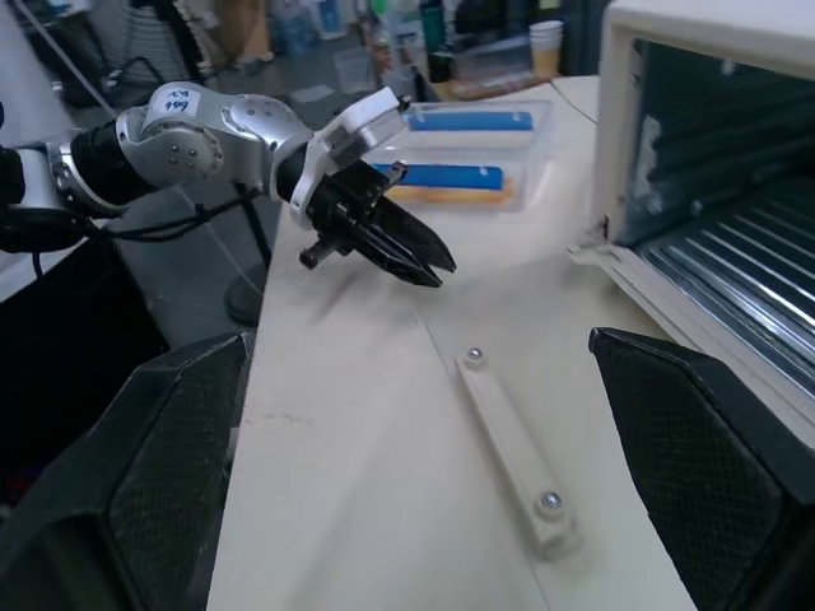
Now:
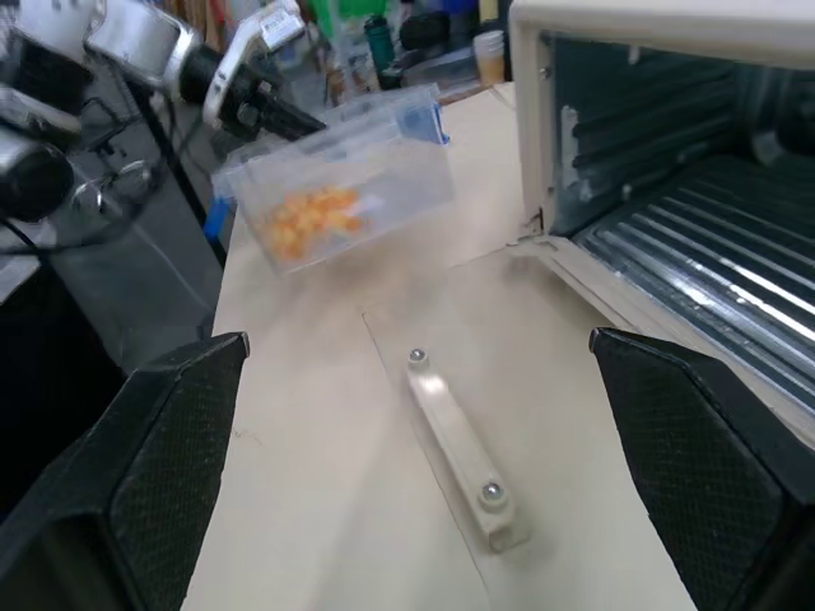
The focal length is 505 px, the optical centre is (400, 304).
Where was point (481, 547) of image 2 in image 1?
[532, 553]
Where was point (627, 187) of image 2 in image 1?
[697, 203]
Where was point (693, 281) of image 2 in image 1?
[764, 308]
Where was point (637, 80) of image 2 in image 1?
[723, 95]
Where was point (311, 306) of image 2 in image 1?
[364, 293]
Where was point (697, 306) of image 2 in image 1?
[768, 334]
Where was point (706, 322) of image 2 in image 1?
[777, 353]
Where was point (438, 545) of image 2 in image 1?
[491, 545]
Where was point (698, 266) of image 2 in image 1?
[769, 291]
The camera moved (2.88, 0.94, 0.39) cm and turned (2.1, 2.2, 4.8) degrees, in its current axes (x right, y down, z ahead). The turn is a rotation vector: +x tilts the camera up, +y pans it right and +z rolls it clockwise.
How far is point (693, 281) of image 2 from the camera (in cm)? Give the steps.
In image 1: (764, 308)
Lens distortion: small
Corrected for the turn = (764, 308) rotated by (-2.1, -2.2, -4.8) degrees = (735, 297)
Disparity in x = 735 - 693 = 42 px
Pixels from centre = 735 - 400 = 335 px
Depth = (focal length × move right - pixels from centre × move ahead) / disparity = (505 × 2.88 - 335 × 0.39) / 42 = (1454.4 - 130.65) / 42 = 1323.75 / 42 = 31.5 cm
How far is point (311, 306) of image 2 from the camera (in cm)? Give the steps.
In image 1: (364, 293)
Lens distortion: small
Corrected for the turn = (364, 293) rotated by (-2.1, -2.2, -4.8) degrees = (344, 315)
Disparity in x = 344 - 311 = 33 px
Pixels from centre = 344 - 400 = -56 px
Depth = (focal length × move right - pixels from centre × move ahead) / disparity = (505 × 2.88 - (-56) × 0.39) / 33 = (1454.4 - (-21.84)) / 33 = 1476.24 / 33 = 44.7 cm
